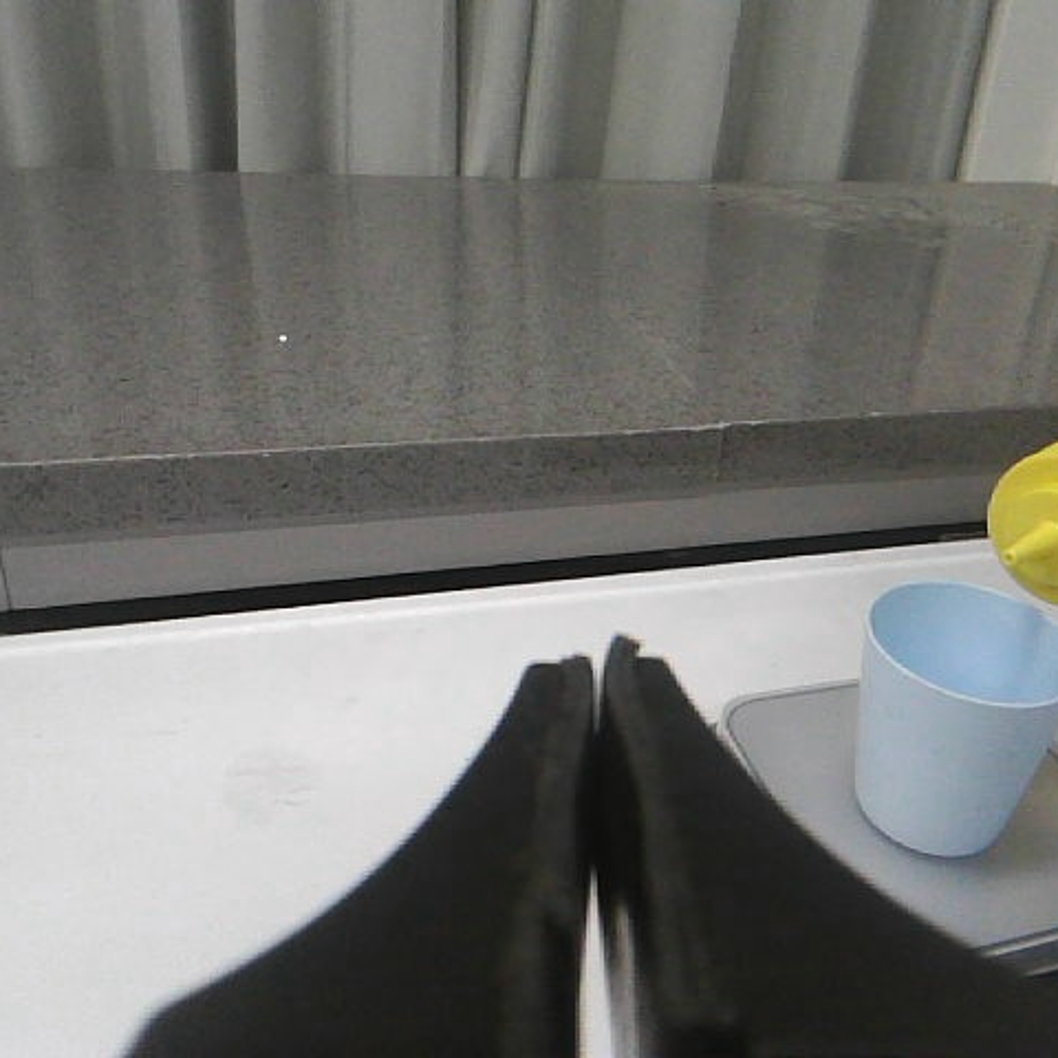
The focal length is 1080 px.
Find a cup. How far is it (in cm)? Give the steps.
Position in the image: (973, 677)
Opposite edges: (883, 832), (1002, 593)
Size in the image = √((1002 − 883)² + (832 − 593)²) = 267 px
Physical size ≈ 10.0 cm
Depth = focal length × physical size ÷ size in the image = 1080 × 10.0 ÷ 267 = 40.4 cm
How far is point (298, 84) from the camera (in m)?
1.05
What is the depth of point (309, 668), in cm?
53.2
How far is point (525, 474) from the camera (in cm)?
57.1
